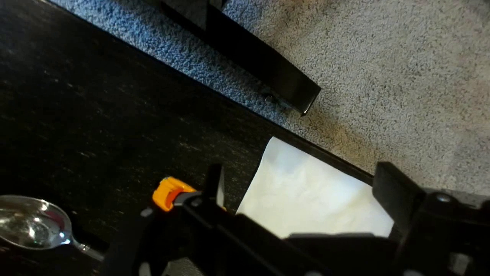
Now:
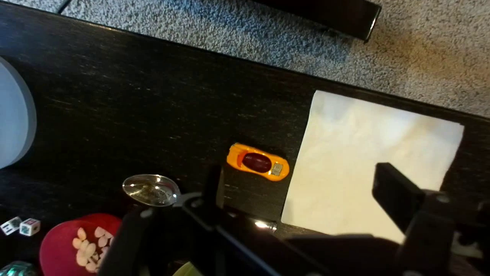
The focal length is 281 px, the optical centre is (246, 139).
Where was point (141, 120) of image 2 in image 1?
[45, 121]
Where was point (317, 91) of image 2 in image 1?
[273, 137]
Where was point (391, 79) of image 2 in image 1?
hidden
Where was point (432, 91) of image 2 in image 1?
hidden
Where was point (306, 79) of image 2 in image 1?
[264, 123]
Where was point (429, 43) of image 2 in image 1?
[350, 131]
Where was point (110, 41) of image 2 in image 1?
[35, 14]
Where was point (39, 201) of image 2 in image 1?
out of view
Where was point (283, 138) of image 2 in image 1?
[226, 182]
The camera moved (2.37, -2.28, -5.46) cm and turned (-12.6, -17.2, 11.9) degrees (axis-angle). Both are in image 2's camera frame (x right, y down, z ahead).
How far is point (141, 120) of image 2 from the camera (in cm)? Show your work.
Match in image 1: (45, 121)
Lens distortion: small
Without the rotation = (45, 121) rotated by (12.6, 17.2, -11.9) degrees = (144, 94)
Parallax in y = 94 - 120 = -26 px
Pixels from centre = 94 - 139 = -45 px
Depth = (focal length * move down - pixels from centre * move ahead) / parallax = (281 * (-2.28) - (-45) * (-5.46)) / (-26) = (-640.68 - 245.7) / (-26) = -886.38 / (-26) = 34.1 cm
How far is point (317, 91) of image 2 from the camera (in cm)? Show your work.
Match in image 1: (273, 137)
Lens distortion: small
Without the rotation = (273, 137) rotated by (12.6, 17.2, -11.9) degrees = (357, 56)
Parallax in x = 357 - 317 = 40 px
Pixels from centre = 357 - 246 = 111 px
Depth = (focal length * move right - pixels from centre * move ahead) / parallax = (281 * 2.37 - 111 * (-5.46)) / 40 = (665.97 - (-606.06)) / 40 = 1272.03 / 40 = 31.8 cm
